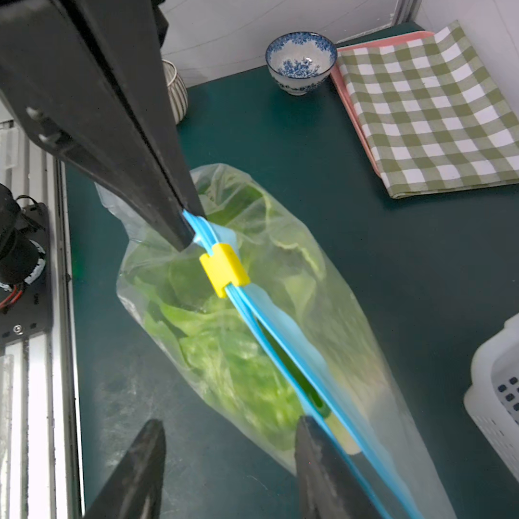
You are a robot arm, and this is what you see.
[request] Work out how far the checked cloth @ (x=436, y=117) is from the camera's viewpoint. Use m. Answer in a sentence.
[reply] Looking through the camera, the checked cloth @ (x=436, y=117) is about 0.54 m away.
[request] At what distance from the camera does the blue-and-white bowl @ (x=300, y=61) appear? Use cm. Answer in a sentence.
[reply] Relative to the camera, the blue-and-white bowl @ (x=300, y=61) sits at a depth of 59 cm.
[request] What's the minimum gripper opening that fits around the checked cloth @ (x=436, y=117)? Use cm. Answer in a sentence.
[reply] For the checked cloth @ (x=436, y=117), the width is 24 cm.
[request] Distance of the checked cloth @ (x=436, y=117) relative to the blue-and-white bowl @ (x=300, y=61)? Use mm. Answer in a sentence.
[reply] The real-world distance between the blue-and-white bowl @ (x=300, y=61) and the checked cloth @ (x=436, y=117) is approximately 248 mm.
